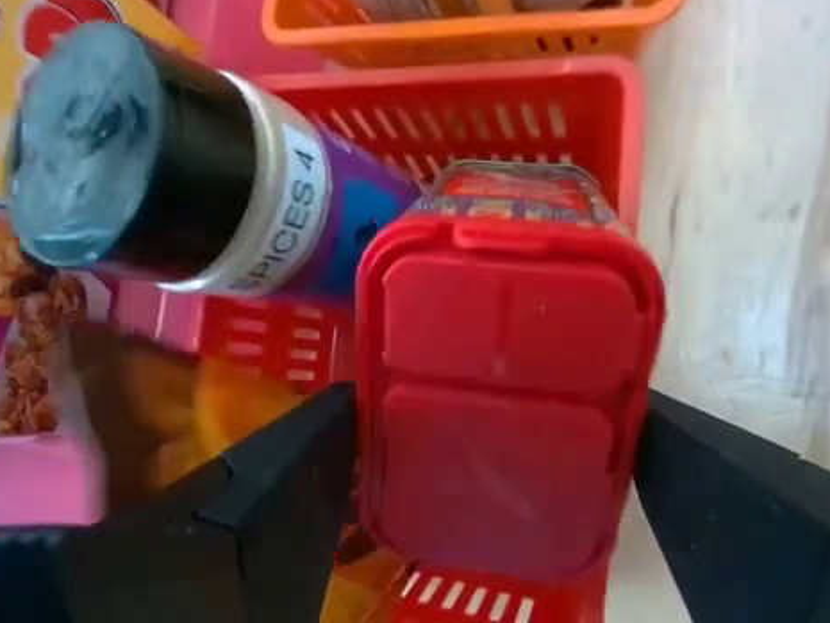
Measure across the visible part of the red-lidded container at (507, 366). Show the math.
Real size ≈ 4.7 cm
Edge pixels: (357, 363), (648, 377)
Size in the image = √((648 − 357)² + (377 − 363)²) = 291 px
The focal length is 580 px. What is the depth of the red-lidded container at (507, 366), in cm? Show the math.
Distance from the camera = focal length × real size ÷ size in the image = 580 × 4.7 ÷ 291 = 9.4 cm
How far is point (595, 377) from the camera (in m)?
0.091
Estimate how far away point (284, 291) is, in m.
0.131
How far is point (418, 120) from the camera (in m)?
0.158
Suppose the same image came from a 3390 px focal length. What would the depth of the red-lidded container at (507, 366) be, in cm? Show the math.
Distance from the camera = focal length × real size ÷ size in the image = 3390 × 4.7 ÷ 291 = 54.8 cm
